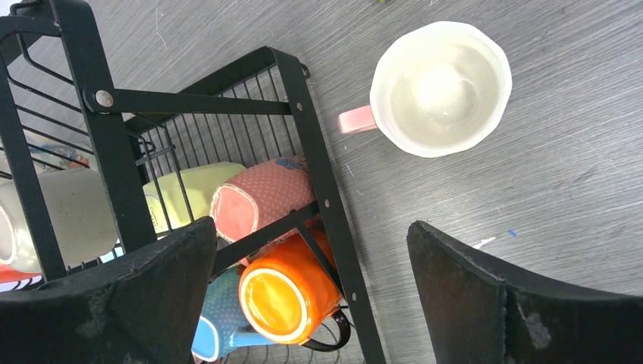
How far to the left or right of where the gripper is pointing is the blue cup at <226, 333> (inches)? left: 3 in
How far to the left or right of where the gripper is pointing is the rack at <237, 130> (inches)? left: 4 in
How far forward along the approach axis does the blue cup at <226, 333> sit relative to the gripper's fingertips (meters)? 0.01 m
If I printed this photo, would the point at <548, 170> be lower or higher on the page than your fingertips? higher
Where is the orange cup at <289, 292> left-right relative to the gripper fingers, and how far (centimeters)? left: 2 cm
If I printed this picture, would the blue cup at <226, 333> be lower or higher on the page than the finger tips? lower
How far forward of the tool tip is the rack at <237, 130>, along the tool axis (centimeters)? 24 cm
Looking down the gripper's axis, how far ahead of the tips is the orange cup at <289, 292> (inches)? 1 in
